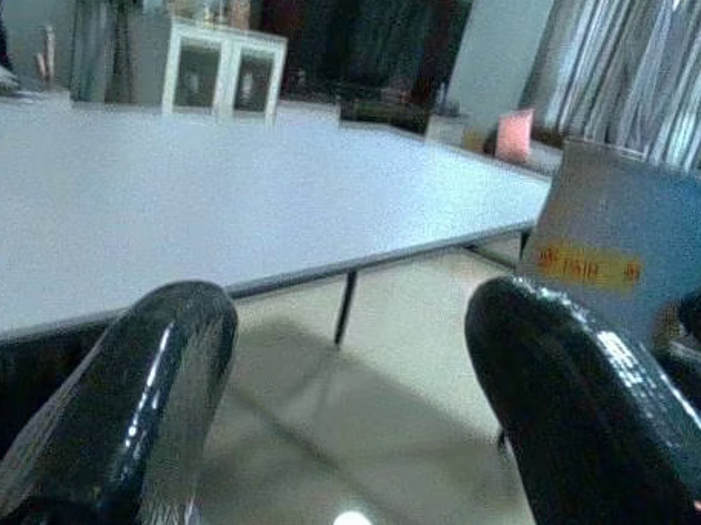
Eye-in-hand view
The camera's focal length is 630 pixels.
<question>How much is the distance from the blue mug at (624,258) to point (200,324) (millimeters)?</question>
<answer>242mm.</answer>
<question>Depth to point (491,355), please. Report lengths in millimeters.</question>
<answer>97mm.</answer>
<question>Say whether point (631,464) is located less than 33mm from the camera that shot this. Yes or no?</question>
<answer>No.</answer>
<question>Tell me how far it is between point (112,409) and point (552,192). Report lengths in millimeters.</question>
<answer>270mm.</answer>
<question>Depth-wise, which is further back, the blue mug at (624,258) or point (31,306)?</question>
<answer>Point (31,306).</answer>
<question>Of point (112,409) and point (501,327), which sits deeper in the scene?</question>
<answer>Point (501,327).</answer>
